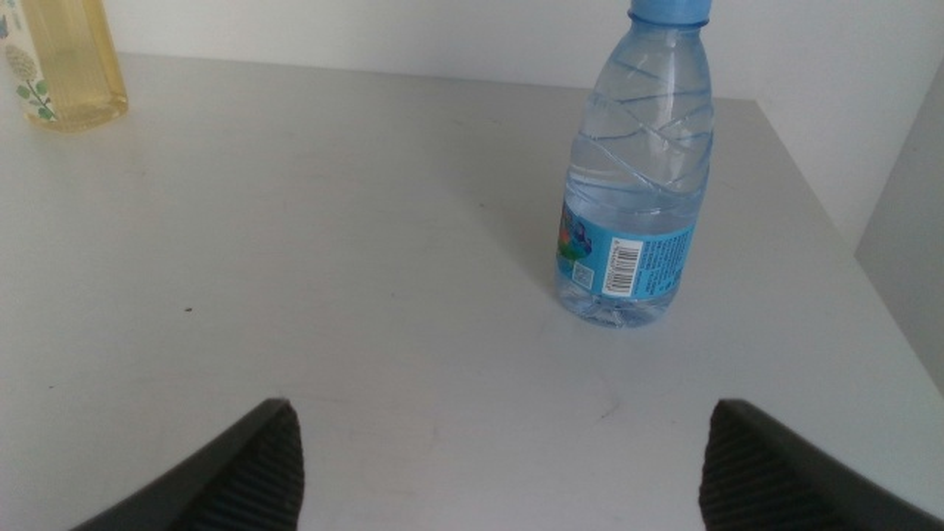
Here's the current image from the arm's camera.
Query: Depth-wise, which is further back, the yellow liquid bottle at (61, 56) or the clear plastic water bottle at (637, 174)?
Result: the yellow liquid bottle
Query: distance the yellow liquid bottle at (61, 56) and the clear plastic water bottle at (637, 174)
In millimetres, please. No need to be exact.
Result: approximately 420 millimetres
